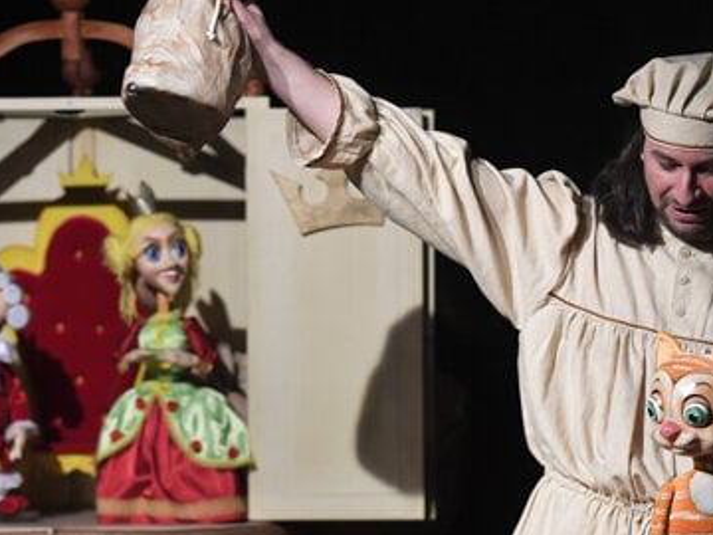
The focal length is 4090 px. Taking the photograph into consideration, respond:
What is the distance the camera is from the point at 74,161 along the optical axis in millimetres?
9559

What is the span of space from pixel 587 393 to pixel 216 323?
398cm

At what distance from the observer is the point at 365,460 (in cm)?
859

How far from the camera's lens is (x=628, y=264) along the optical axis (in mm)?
5767

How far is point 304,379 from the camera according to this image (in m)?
8.61

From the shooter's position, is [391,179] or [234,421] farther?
[234,421]

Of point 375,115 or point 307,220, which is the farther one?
point 307,220

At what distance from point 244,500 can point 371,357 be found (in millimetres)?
467

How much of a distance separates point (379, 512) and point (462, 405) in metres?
0.66

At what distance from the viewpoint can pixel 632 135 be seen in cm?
592

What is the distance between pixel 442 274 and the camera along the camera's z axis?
949 centimetres

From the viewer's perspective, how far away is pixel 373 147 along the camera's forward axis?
18.5ft

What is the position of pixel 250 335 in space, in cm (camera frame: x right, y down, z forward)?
(-22, 14, 862)

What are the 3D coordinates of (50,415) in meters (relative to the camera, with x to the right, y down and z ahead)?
(-0.71, 0.34, 9.53)

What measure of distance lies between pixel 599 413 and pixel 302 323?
3.02 meters

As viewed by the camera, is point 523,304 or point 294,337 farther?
point 294,337

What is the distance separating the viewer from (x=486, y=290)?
5.87 m

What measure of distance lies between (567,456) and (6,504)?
331 cm

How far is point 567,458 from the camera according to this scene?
5.68 metres

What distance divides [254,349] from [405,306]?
331 mm

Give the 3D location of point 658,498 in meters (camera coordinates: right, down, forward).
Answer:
(0.38, 0.29, 5.14)
